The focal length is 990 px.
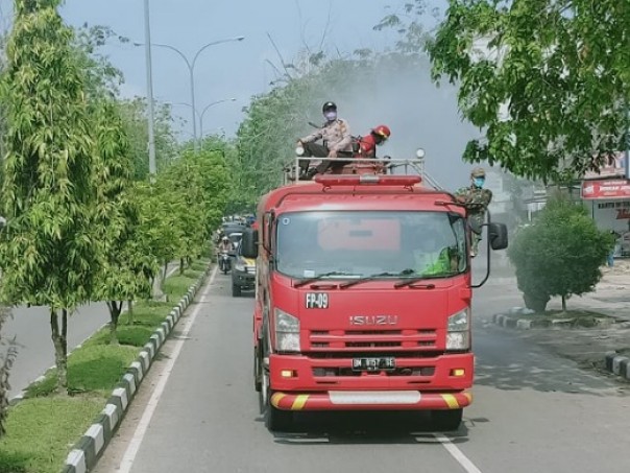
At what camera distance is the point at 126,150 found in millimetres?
15039

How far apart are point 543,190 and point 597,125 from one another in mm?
30753

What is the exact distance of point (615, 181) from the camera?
35719 mm

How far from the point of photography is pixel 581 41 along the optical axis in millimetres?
11180

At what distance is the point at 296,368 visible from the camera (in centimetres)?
842

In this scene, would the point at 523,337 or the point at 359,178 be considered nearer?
the point at 359,178

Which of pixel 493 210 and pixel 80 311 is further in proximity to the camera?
pixel 493 210

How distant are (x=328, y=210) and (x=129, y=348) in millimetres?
7065

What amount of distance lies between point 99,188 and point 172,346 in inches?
139

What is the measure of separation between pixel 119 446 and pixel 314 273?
233cm

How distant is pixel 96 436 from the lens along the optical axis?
27.1ft

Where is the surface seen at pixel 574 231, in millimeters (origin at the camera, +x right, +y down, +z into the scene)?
(4804, -97, 18406)

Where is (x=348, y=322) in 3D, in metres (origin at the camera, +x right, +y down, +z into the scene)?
(0.29, 0.72, 8.38)

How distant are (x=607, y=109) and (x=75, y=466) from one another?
799 centimetres

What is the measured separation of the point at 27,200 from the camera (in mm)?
10227

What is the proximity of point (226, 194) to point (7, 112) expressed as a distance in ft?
115

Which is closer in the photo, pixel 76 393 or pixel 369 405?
pixel 369 405

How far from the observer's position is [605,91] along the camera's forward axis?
1081 centimetres

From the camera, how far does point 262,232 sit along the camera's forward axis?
10.3 metres

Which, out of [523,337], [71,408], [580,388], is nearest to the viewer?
[71,408]

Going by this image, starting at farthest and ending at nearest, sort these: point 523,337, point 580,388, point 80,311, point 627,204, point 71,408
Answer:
point 627,204 → point 80,311 → point 523,337 → point 580,388 → point 71,408

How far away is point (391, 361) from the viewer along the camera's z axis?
331 inches

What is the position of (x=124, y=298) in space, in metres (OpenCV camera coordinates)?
(-2.89, 0.93, 15.06)
